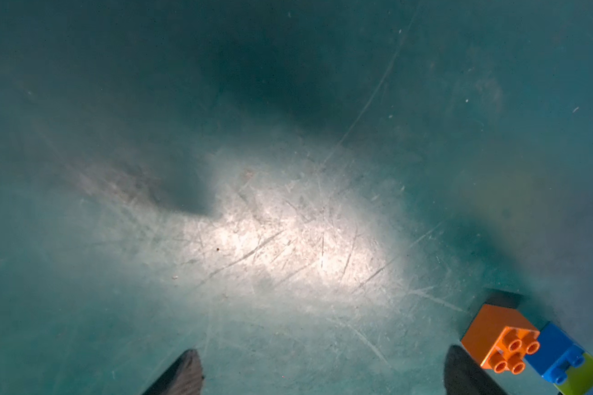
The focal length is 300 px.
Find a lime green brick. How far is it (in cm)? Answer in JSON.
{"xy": [585, 375], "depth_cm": 19.2}
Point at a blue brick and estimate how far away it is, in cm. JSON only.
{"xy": [561, 354], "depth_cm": 19.9}
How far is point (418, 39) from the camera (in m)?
0.122
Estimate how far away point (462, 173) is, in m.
0.152
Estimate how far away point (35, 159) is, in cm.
10.5
